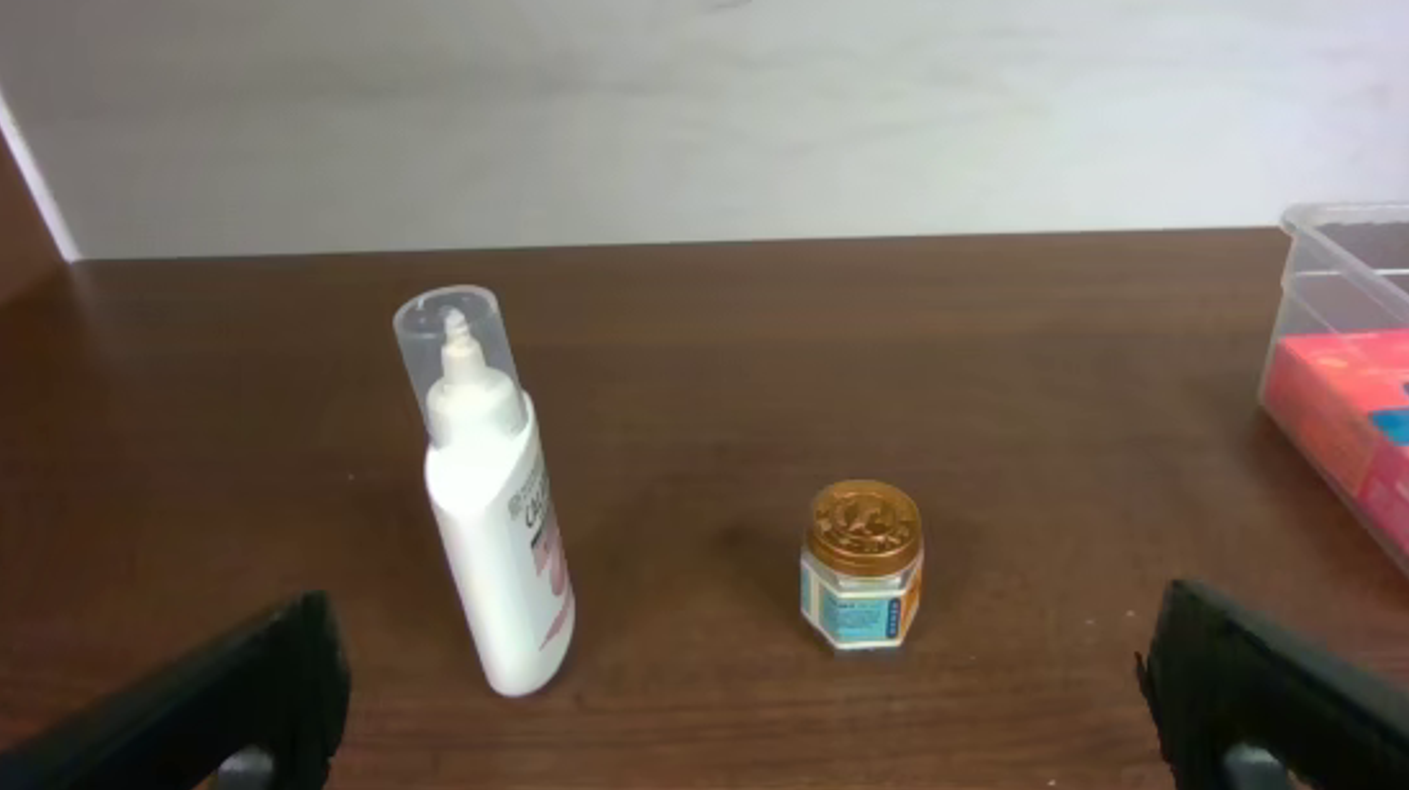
From the camera's view, a person staring at the bottle at (486,470) hears 'look at the jar'. Which way do they turn, right or left?
1. left 2. right
Answer: 2.
If the wrist turned the camera away from the bottle at (486,470), would it be turning right or left?
1. right 2. left
Answer: 1.
